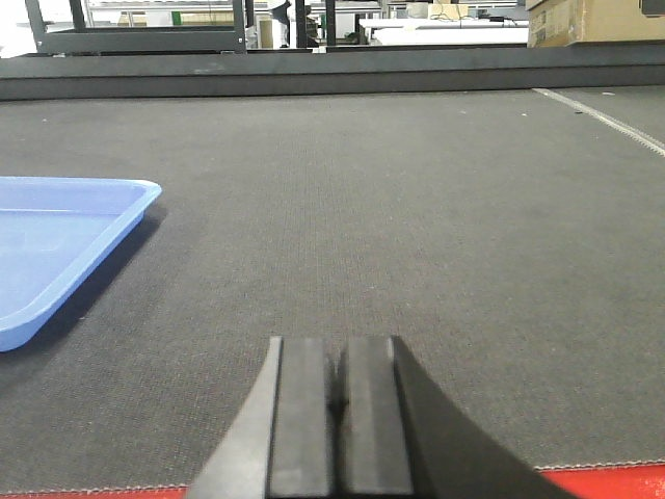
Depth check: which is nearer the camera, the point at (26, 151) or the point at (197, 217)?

The point at (197, 217).

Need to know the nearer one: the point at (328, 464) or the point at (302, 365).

The point at (328, 464).

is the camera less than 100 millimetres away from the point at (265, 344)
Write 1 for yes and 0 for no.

0

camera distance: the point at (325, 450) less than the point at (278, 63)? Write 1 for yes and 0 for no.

1

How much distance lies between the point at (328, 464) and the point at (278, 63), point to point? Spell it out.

Nine hundred eighty-two millimetres.

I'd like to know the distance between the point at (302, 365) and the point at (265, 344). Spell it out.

Two hundred forty-one millimetres.

